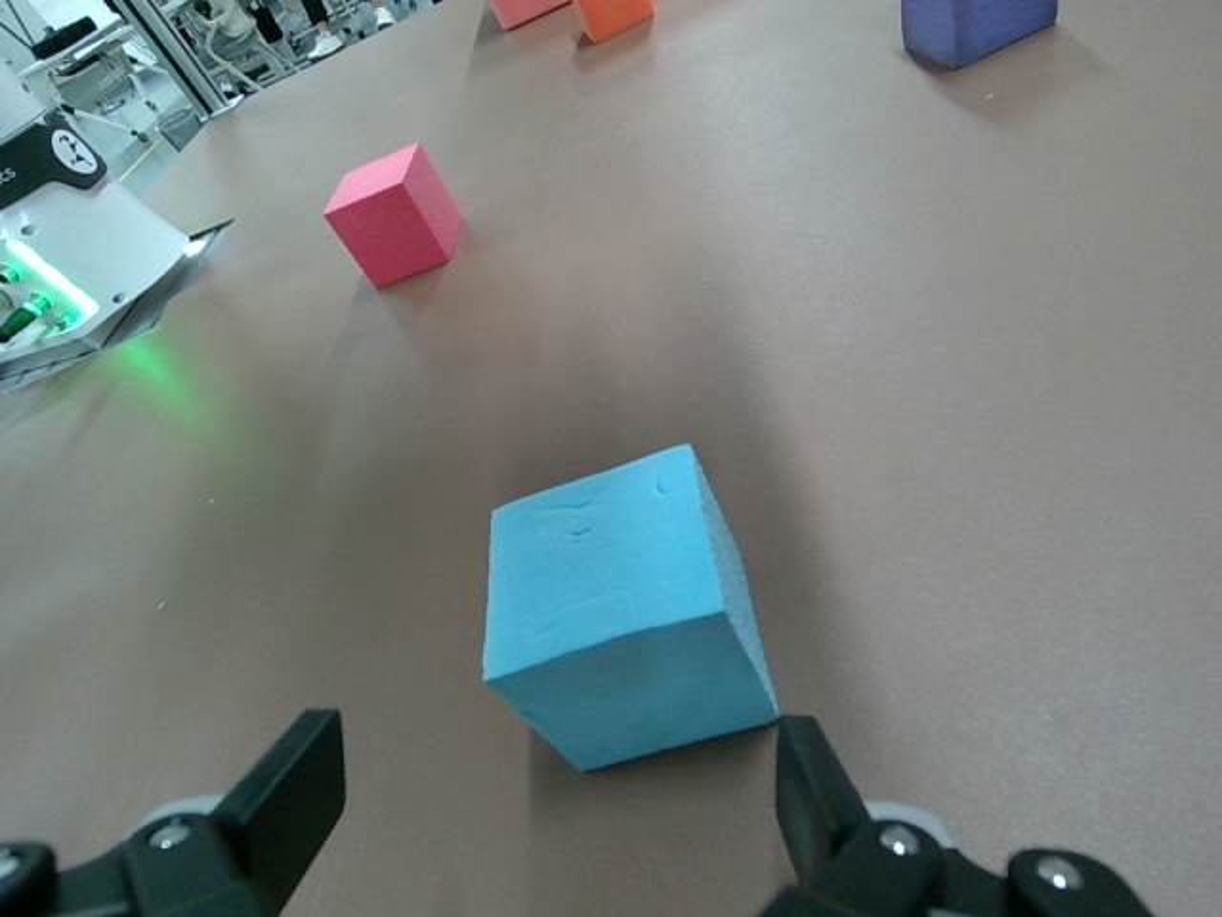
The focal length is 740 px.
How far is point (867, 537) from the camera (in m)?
0.24
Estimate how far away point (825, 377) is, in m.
0.29
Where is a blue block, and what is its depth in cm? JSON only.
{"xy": [951, 33], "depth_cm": 39.5}
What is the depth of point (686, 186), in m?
0.43
